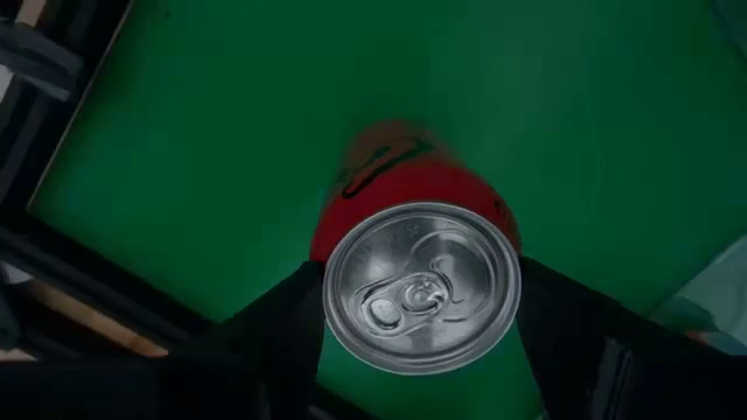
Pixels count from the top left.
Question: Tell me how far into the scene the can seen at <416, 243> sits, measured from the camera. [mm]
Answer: 97

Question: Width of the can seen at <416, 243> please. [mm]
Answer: 57

